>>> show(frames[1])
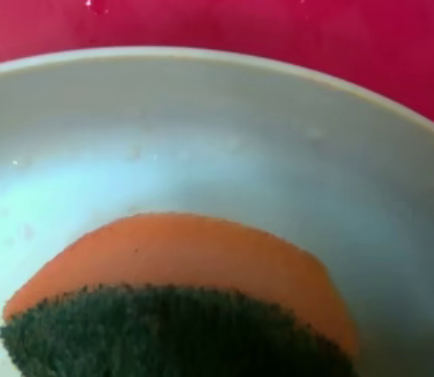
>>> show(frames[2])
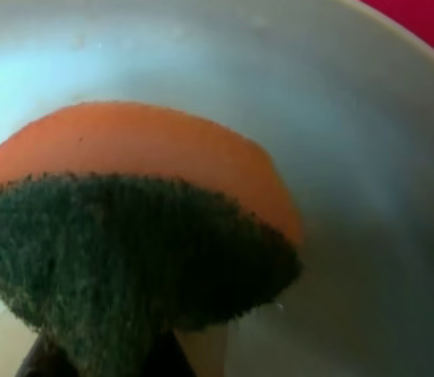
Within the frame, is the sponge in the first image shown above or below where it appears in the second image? Below
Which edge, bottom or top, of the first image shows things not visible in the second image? Top
